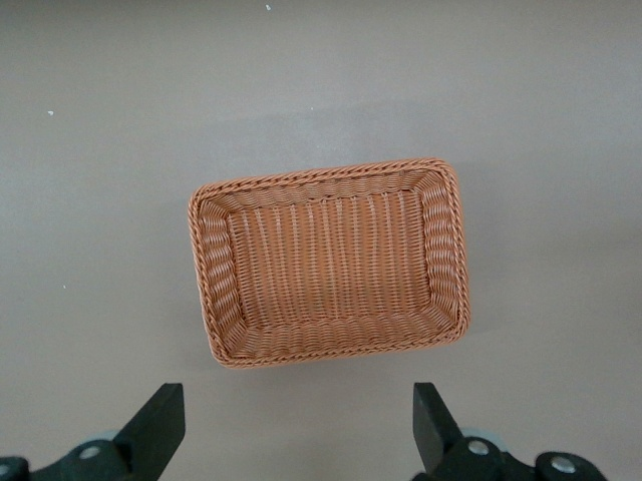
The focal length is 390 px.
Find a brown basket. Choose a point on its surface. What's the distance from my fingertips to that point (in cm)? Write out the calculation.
Where the fingertips would meet: at (299, 391), depth ≈ 16.4 cm
Brown basket: at (324, 263), depth ≈ 54.7 cm
Forward = object depth - fingertip depth = 54.7 - 16.4 = 38.3 cm
Right of the fingertips ≈ 1.1 cm
Down from the fingertips ≈ -3.7 cm
Distance = √(forward² + right² + down²) = √(38.3² + 1.1² + (-3.7)²) = 38.5 cm
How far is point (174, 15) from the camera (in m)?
0.515
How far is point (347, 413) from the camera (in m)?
0.584
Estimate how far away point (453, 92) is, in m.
0.531
